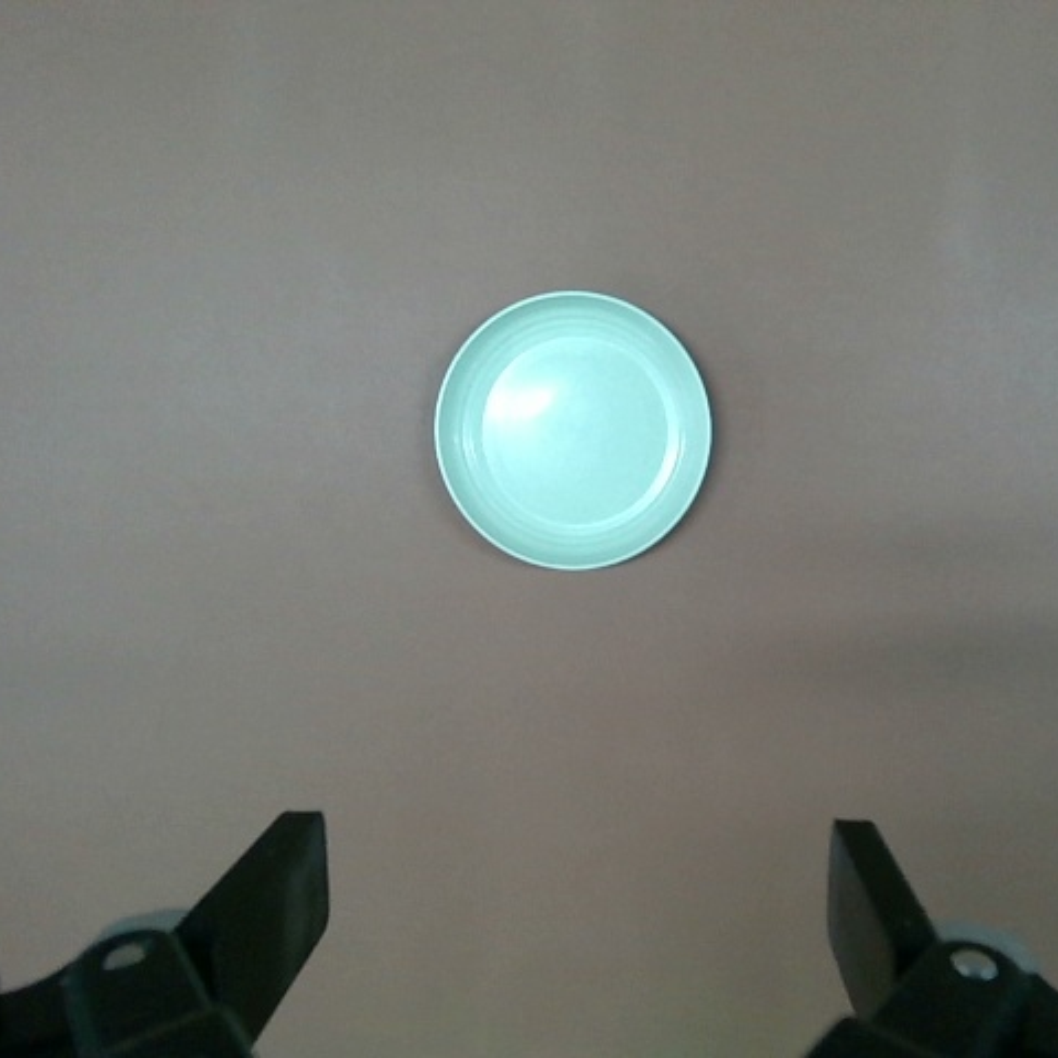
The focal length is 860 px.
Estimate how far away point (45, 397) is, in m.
0.637
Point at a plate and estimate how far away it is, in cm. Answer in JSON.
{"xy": [571, 430], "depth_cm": 63.3}
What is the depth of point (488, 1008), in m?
0.693
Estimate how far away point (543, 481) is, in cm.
63.7
